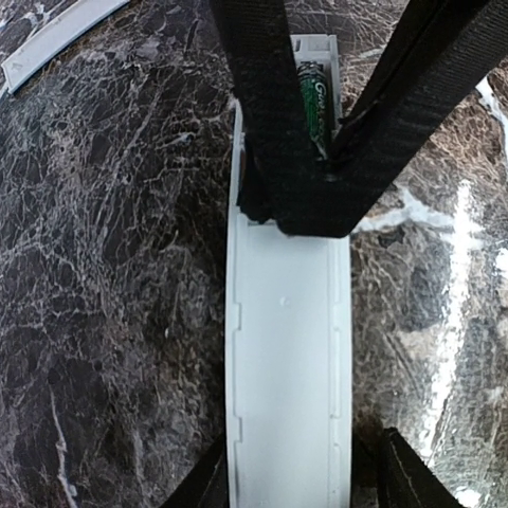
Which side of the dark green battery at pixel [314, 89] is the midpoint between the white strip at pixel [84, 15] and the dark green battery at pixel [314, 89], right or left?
left

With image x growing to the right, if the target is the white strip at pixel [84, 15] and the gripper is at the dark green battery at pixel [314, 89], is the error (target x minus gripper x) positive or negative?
negative

